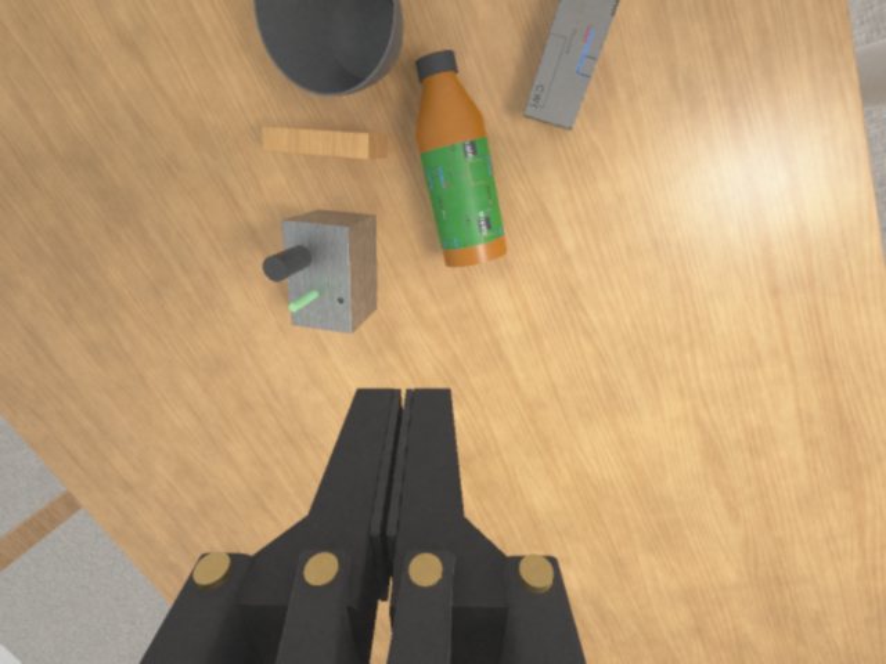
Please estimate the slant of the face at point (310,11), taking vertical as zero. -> 17°.
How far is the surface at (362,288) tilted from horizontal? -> 90°.
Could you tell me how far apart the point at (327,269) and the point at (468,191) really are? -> 134 mm.
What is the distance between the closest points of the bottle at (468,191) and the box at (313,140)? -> 33 mm.
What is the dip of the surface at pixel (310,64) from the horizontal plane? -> 75°.
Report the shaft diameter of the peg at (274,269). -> 20 mm.
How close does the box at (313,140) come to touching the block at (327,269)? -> 51 mm.
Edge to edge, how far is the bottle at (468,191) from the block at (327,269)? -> 62 mm.
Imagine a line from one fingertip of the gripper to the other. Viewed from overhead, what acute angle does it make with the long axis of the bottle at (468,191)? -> 77°.
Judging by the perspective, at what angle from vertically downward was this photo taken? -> 27°.
